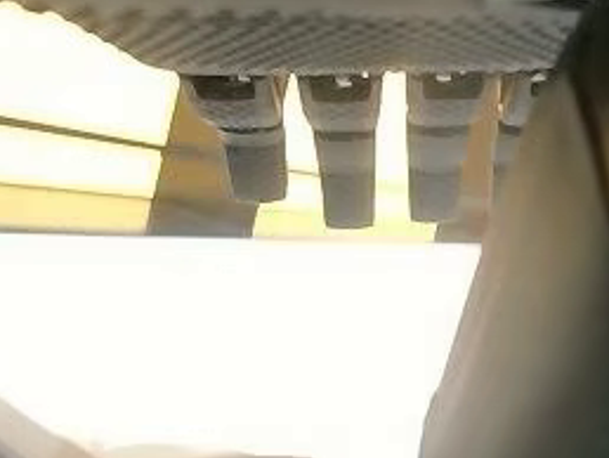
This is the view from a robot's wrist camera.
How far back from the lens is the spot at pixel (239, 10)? Close to 0.075 m.
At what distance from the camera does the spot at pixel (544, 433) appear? The depth is 0.059 m.
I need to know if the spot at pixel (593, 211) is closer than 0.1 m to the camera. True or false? true
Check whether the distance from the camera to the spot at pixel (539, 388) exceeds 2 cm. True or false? true
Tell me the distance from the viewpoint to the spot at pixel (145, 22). Approximately 0.078 m.
